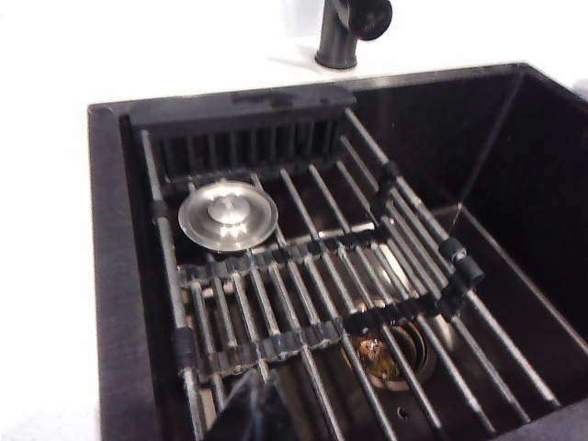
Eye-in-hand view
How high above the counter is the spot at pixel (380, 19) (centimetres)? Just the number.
7.4
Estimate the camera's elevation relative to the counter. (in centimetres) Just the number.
20.7
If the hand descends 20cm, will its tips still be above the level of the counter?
no
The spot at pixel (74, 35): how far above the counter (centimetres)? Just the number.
2.4
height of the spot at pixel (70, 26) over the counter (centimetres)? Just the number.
3.3
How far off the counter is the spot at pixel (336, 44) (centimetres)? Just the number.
2.7
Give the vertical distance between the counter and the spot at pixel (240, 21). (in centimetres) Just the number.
2.8
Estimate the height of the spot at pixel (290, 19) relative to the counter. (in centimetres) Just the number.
2.7
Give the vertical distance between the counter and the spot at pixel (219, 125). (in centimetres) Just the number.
0.0
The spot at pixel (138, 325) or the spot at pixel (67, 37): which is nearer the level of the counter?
spot at pixel (138, 325)
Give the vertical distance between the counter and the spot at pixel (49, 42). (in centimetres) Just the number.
1.8
